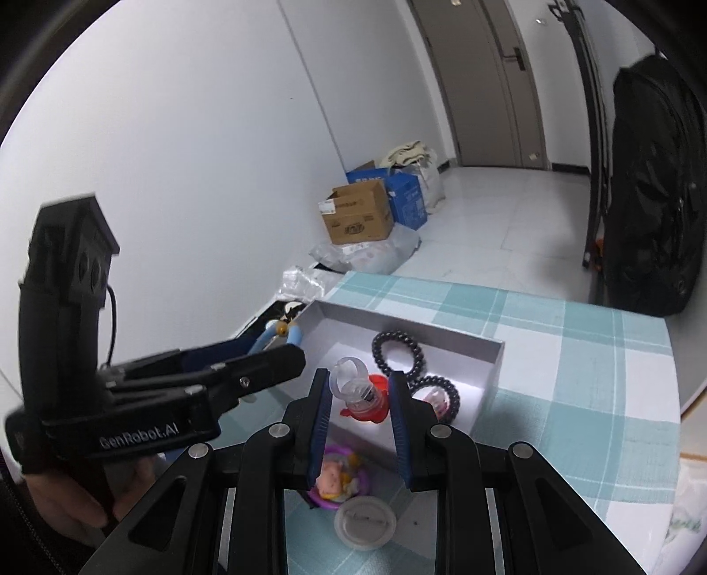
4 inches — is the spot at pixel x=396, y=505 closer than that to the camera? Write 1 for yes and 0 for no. 0
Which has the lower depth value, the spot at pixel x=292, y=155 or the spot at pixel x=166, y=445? The spot at pixel x=166, y=445.
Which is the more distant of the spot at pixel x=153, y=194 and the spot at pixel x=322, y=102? The spot at pixel x=322, y=102.
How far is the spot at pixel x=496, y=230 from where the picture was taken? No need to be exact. Around 46 inches.
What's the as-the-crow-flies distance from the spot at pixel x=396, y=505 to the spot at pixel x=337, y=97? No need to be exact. Around 61 inches.
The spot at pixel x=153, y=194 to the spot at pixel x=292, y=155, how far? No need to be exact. Around 24 inches.
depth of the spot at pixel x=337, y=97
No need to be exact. Around 43 inches.
